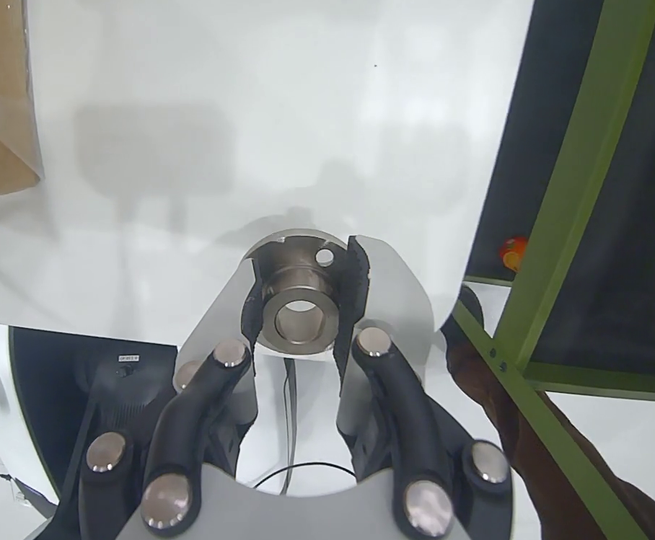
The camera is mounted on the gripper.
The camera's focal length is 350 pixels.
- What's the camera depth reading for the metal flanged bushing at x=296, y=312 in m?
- approx. 0.124 m
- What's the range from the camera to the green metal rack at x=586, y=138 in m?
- approx. 0.314 m
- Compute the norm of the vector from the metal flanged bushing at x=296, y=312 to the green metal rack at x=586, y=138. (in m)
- approx. 0.340 m
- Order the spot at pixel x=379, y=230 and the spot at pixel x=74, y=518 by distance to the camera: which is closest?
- the spot at pixel x=379, y=230
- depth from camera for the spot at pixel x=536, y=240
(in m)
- approx. 0.373 m
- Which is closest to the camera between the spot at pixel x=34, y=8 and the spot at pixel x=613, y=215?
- the spot at pixel x=34, y=8
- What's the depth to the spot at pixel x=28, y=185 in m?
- approx. 0.149 m
